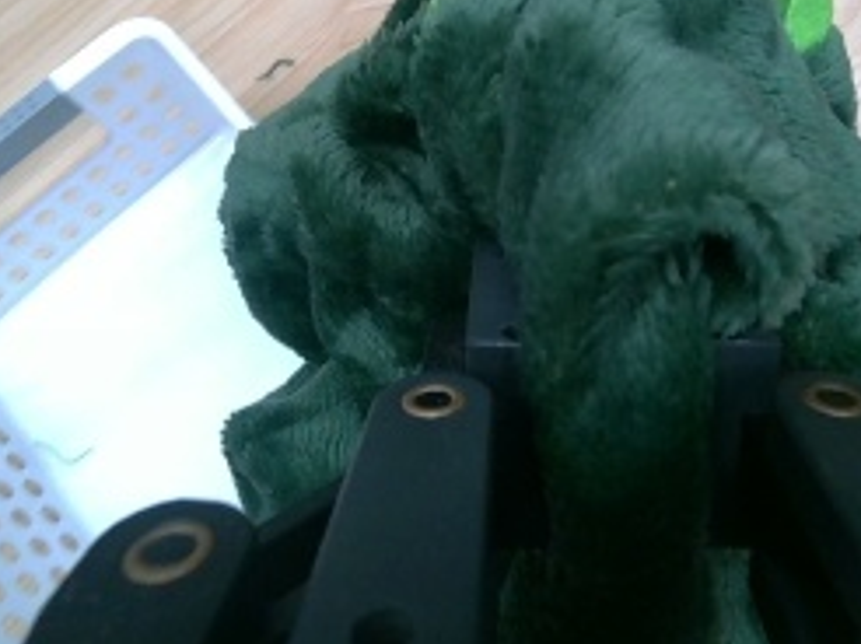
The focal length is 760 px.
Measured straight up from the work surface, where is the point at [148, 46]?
Its height is 69 millimeters.

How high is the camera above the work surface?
It's 313 millimeters up.

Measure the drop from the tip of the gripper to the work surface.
The tips are 202 millimeters up.

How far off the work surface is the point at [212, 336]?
It's 0 millimeters up.

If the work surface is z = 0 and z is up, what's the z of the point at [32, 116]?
Its height is 74 millimeters.

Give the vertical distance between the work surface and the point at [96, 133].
It's 44 millimeters up.

